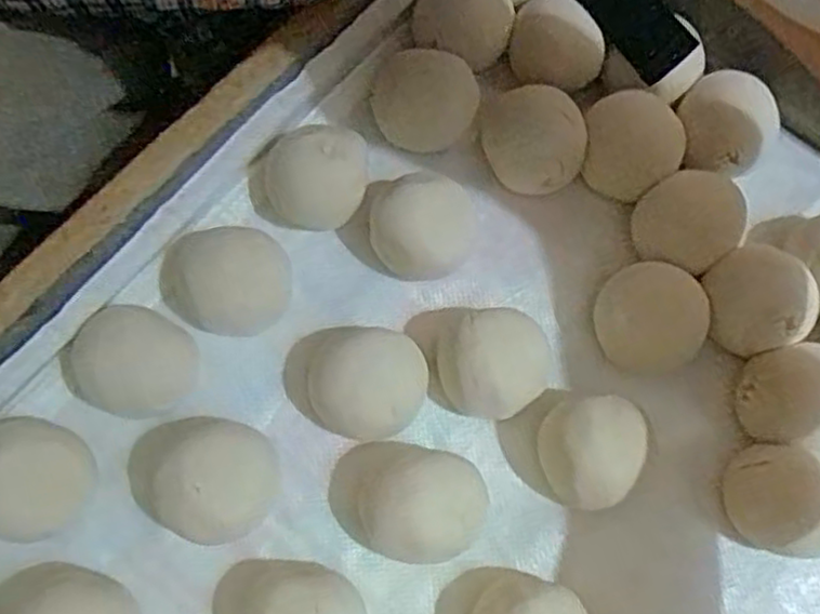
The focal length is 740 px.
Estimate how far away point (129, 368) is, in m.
0.34
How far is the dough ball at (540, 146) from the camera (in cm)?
39.8
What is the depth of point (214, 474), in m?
0.33
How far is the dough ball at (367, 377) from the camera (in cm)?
36.4
